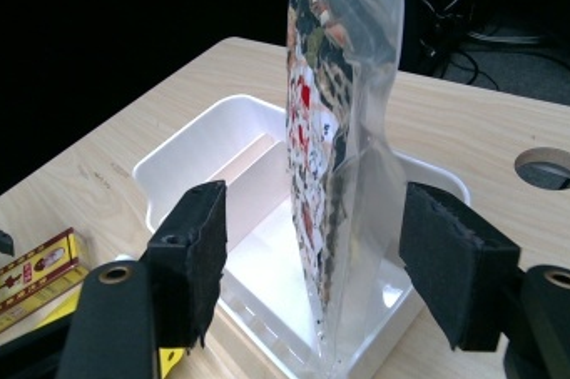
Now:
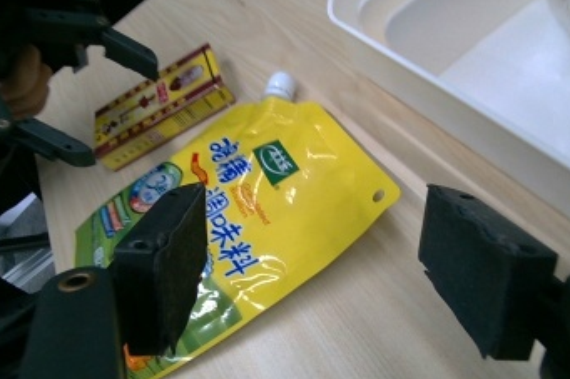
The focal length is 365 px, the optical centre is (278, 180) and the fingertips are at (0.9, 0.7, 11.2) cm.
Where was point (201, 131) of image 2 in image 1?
[60, 303]
